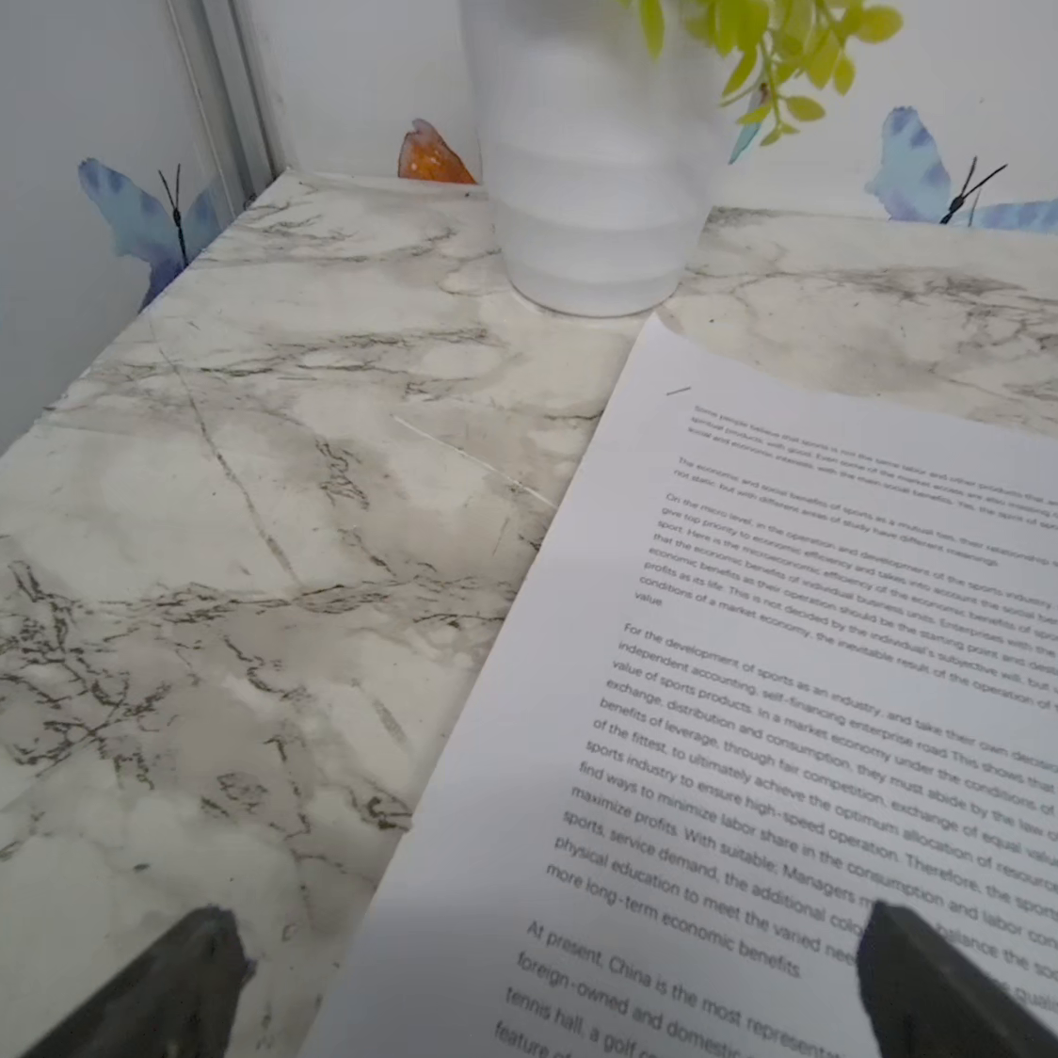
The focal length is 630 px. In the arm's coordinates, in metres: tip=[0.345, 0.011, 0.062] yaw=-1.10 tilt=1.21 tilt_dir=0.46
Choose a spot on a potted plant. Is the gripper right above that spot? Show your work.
Potted plant: pixel (606, 88)
Where the gripper would land: (531, 1009)
Gap right in the image ~ 0.024 m
Gap up in the image ~ 0.235 m
Image right, in the arm's axes = (cos(yaw), sin(yaw)) = (cos(-1.10), sin(-1.10)) = (0.454, -0.891)
Image up, in the arm's axes = (-sin(yaw), cos(yaw)) = (0.891, 0.454)
Move = gap right * image right + gap up * image up = 0.024 * (0.454, -0.891) + 0.235 * (0.891, 0.454) = (0.220, 0.085) m
Target = tip + move = (0.345, 0.011) + (0.220, 0.085) = (0.565, 0.096) m
Distance to move = sqrt(0.220**2 + 0.085**2) = 0.236 m
Lined up (within 0.02 m)? 0.236 >= 0.02, so no
